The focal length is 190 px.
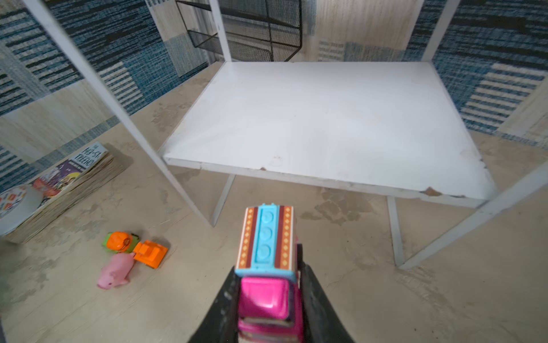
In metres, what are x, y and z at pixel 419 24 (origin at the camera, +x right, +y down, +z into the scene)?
(0.284, -0.258, 0.369)

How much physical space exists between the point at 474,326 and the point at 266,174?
0.941 ft

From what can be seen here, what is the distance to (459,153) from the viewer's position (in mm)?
159

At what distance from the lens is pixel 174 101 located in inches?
22.89

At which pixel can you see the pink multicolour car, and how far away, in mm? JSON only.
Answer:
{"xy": [267, 261], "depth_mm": 79}

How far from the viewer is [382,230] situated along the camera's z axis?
0.291 metres

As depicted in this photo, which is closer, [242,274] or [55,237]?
[242,274]

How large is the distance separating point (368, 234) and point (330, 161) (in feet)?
0.593

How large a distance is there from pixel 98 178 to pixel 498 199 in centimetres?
56.9

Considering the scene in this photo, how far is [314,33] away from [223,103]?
392 millimetres

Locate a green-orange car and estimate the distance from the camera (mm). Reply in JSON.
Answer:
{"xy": [118, 241], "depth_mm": 288}

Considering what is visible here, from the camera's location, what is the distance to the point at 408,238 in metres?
0.279

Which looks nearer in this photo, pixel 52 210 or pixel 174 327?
pixel 174 327

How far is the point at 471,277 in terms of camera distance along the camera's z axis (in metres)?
0.244

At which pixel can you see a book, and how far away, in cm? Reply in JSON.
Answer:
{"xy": [71, 175], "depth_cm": 40.0}

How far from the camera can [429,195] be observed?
14.4cm

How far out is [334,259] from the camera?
0.273m

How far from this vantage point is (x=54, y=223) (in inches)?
14.33

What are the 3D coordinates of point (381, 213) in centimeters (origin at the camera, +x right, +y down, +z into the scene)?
(17.4, 6.7, 30.5)

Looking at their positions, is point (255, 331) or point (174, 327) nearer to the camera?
point (255, 331)

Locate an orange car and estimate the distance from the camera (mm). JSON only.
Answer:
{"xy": [149, 252], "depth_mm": 283}
